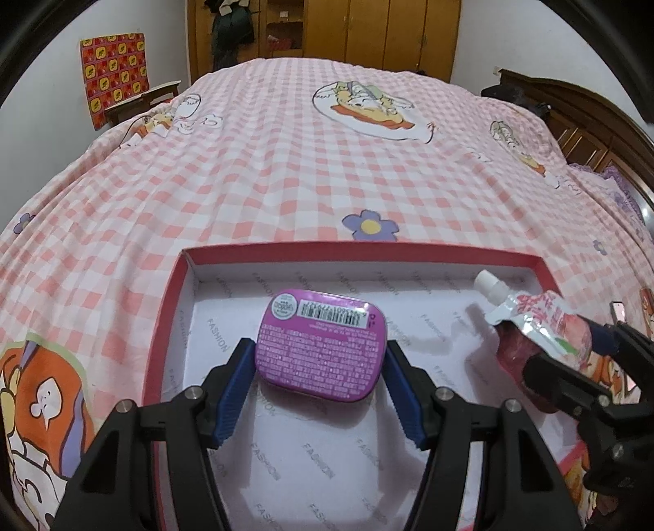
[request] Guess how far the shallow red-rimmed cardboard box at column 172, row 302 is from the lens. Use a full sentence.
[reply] In this image, the depth of the shallow red-rimmed cardboard box at column 172, row 302 is roughly 120 mm.
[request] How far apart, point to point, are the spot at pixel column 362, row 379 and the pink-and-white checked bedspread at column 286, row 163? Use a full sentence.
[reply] The spot at pixel column 362, row 379 and the pink-and-white checked bedspread at column 286, row 163 are 250 mm apart.
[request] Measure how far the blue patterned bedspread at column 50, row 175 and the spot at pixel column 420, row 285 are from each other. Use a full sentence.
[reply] This image doesn't seem to have a blue patterned bedspread in it.
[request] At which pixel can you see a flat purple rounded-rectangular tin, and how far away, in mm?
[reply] column 322, row 350, 101 mm
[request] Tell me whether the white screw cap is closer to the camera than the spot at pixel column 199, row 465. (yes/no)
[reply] no
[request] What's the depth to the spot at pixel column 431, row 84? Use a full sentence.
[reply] The distance from the camera to the spot at pixel column 431, row 84 is 575 mm.
